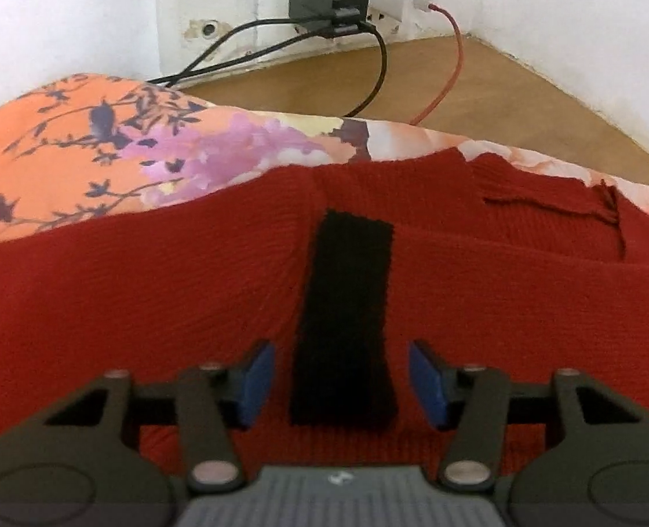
Comparing the spot at pixel x=373, y=413 and the spot at pixel x=564, y=192, the smaller distance from the camera belongs to the spot at pixel x=373, y=413.
The range from the camera to the spot at pixel x=475, y=424 is 2.9in.
The depth at the spot at pixel x=107, y=178 is 9.8in.
